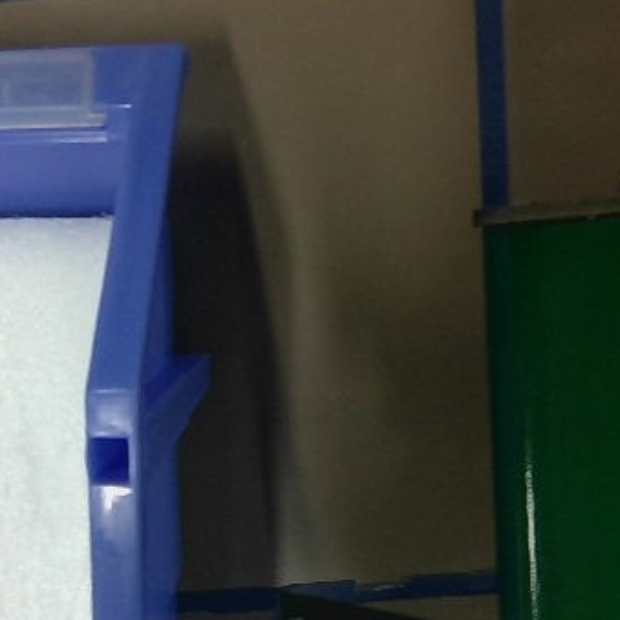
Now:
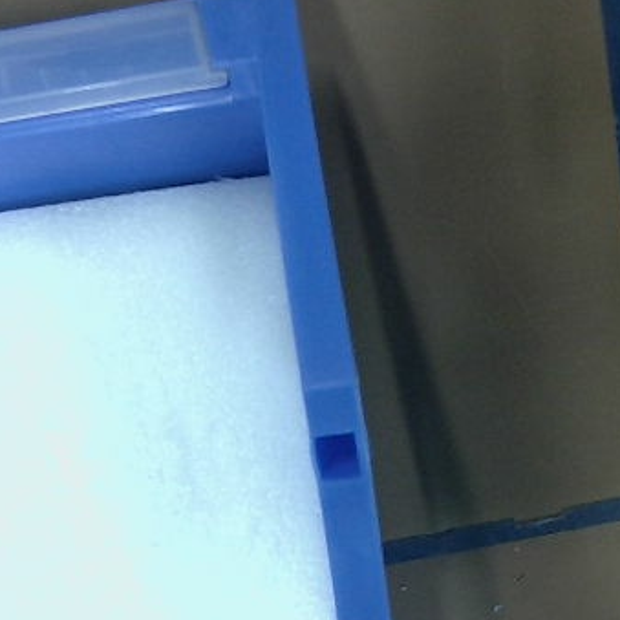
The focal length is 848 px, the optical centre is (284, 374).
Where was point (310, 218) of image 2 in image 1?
[140, 242]
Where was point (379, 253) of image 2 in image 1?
[253, 309]
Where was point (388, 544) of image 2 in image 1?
[231, 591]
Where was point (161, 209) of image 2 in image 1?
[45, 236]
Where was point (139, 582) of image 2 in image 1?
out of view
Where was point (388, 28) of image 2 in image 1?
[282, 107]
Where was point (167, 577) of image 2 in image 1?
[3, 593]
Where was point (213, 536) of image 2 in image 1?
[53, 558]
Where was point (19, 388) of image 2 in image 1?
out of view
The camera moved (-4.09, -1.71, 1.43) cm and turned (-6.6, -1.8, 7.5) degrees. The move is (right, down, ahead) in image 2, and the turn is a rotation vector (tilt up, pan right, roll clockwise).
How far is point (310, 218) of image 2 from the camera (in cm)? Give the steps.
Match in image 1: (140, 242)
Lens distortion: small
Corrected for the turn = (140, 242) rotated by (6.6, 1.8, -7.5) degrees = (141, 160)
Disparity in x = 141 - 310 = -169 px
Pixels from centre = 141 - 284 = -143 px
Depth = (focal length × move right - pixels from centre × move ahead) / disparity = (848 × (-4.09) - (-143) × 1.43) / (-169) = (-3468.32 - (-204.49)) / (-169) = -3263.83 / (-169) = 19.3 cm
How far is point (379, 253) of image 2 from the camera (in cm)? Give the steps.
Match in image 1: (253, 309)
Lens distortion: small
Corrected for the turn = (253, 309) rotated by (6.6, 1.8, -7.5) degrees = (265, 213)
Disparity in x = 265 - 379 = -114 px
Pixels from centre = 265 - 284 = -19 px
Depth = (focal length × move right - pixels from centre × move ahead) / disparity = (848 × (-4.09) - (-19) × 1.43) / (-114) = (-3468.32 - (-27.17)) / (-114) = -3441.15 / (-114) = 30.2 cm
